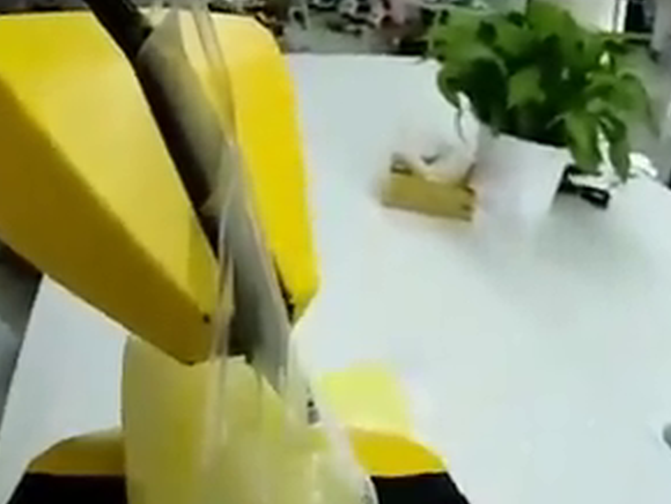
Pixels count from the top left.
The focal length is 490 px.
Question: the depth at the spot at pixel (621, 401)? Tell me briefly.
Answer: The spot at pixel (621, 401) sits about 41.7 cm away.

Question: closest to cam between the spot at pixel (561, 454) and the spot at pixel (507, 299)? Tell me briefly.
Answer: Pretty sure it's the spot at pixel (561, 454).

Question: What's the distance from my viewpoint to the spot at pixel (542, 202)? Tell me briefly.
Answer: The depth is 70.8 cm.

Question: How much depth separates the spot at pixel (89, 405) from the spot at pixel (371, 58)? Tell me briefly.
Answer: Something like 135.7 cm.

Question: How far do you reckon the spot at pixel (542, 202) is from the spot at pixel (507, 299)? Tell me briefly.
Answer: 23.8 cm or so.

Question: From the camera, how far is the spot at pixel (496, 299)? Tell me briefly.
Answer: It's about 54.6 cm away.

